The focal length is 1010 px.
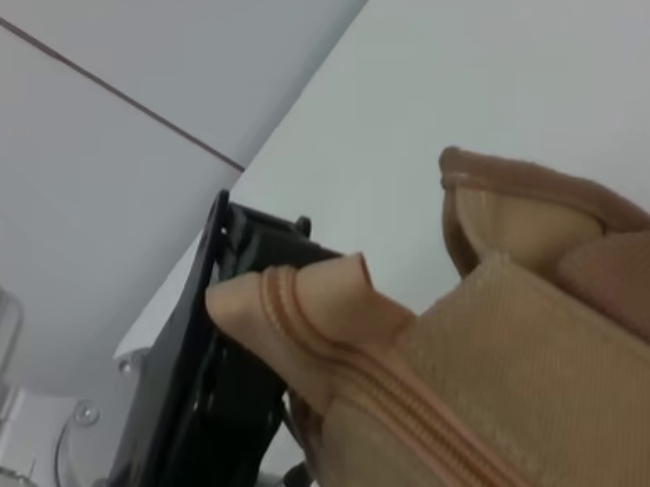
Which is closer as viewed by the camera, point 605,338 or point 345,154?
point 605,338

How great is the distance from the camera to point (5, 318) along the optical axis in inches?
14.20

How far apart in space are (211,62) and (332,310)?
56.6cm

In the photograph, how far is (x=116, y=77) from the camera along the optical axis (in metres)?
0.70

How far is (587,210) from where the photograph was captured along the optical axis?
0.23 meters

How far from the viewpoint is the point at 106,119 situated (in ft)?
2.35

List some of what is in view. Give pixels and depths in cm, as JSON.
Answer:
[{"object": "closed zipper", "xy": [454, 449], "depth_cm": 19.3}]

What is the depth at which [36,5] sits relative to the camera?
0.66m

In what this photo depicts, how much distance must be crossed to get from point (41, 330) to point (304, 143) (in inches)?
9.80

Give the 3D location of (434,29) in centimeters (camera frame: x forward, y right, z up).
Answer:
(67.1, 7.3, 14.3)

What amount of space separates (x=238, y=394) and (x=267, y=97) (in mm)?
550

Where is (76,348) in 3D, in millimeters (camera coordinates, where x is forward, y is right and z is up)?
(799, -195, -83)

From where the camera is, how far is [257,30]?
2.393 ft

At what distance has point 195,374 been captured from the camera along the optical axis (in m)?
0.23

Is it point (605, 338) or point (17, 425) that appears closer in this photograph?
point (605, 338)

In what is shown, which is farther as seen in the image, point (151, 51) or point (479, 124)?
point (151, 51)

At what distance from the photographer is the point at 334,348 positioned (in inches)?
7.61
